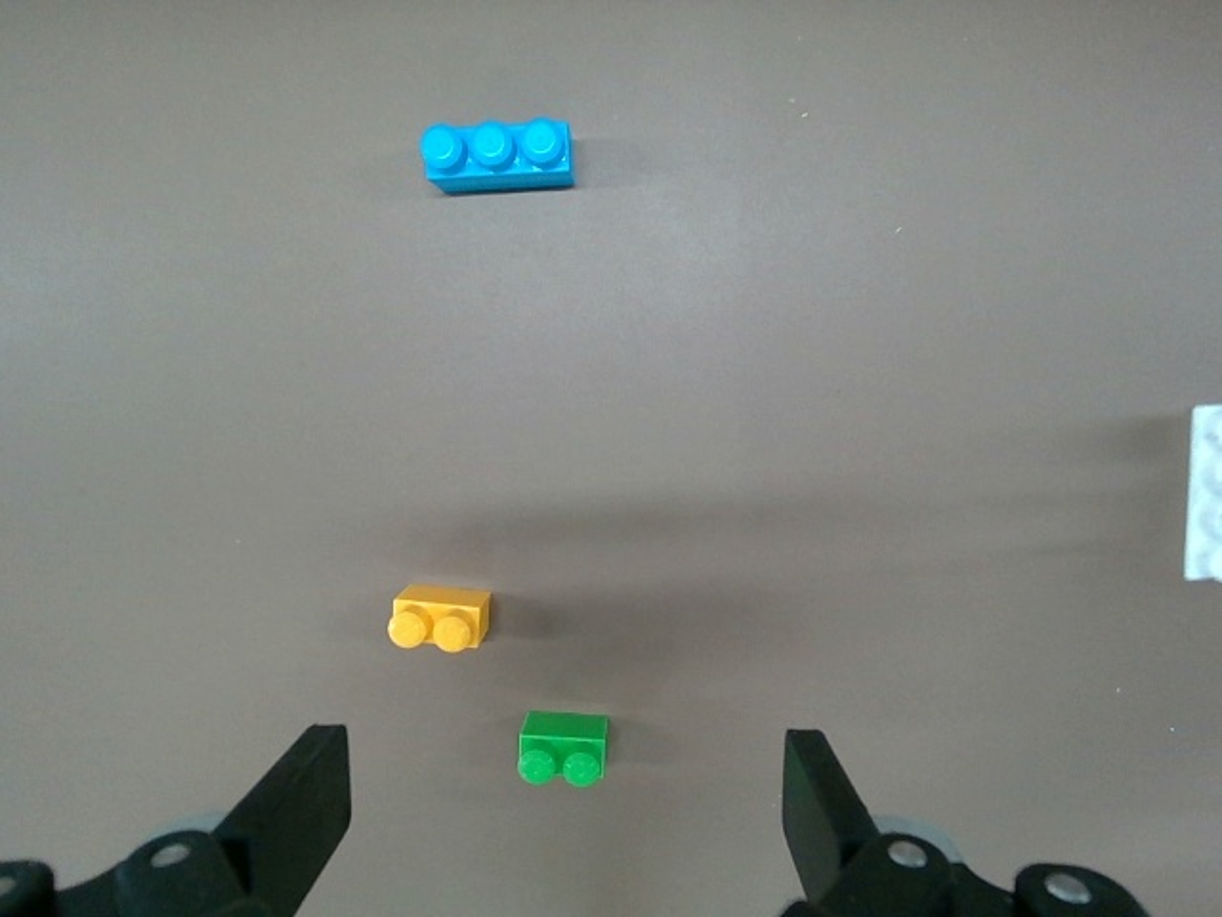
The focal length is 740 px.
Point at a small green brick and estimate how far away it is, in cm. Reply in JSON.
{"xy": [558, 744], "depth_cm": 53.3}
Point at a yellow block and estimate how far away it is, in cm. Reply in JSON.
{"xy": [443, 616], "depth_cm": 51.8}
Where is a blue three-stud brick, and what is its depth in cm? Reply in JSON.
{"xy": [489, 157], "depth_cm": 46.0}
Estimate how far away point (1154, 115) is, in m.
0.492
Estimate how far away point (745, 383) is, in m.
0.528
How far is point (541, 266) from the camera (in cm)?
51.9
